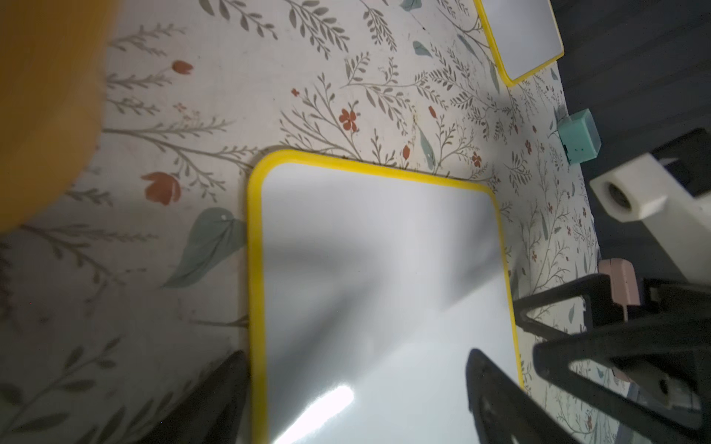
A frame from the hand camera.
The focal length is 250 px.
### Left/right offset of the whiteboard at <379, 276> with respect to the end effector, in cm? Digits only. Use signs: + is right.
1.3

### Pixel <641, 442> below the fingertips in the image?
yes

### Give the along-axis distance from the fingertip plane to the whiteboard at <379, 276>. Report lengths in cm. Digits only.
5.0

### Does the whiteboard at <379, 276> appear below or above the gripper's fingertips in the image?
above

